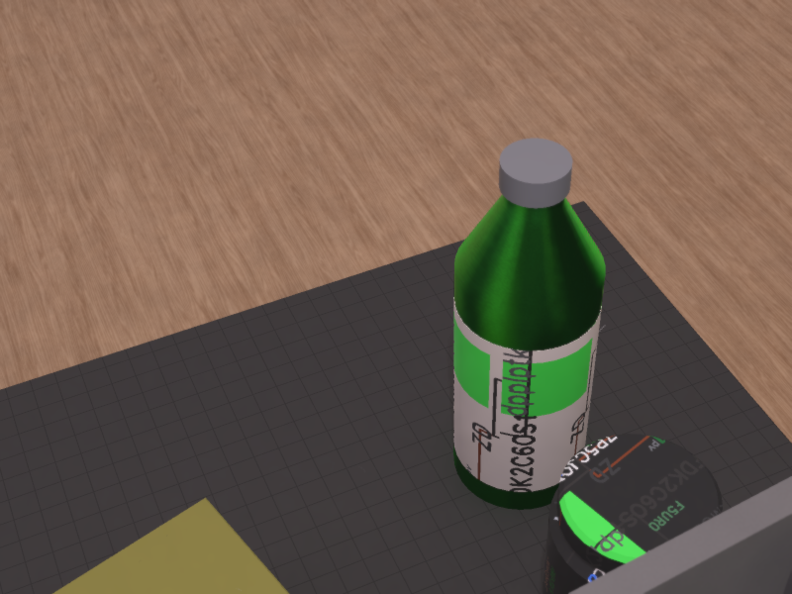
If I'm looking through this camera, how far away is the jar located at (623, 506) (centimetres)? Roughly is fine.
Looks like 50 cm.
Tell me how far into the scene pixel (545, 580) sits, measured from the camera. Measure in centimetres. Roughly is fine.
It's 55 cm away.
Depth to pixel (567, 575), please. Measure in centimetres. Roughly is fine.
51 cm from the camera.
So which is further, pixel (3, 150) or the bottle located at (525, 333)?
Looks like pixel (3, 150).
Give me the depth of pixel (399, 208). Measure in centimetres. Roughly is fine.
It's roughly 220 cm from the lens.
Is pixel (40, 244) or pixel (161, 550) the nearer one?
That would be pixel (161, 550).
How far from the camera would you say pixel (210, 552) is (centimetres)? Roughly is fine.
55 cm from the camera.
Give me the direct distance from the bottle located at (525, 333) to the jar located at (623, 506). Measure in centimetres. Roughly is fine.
Roughly 9 cm in a straight line.
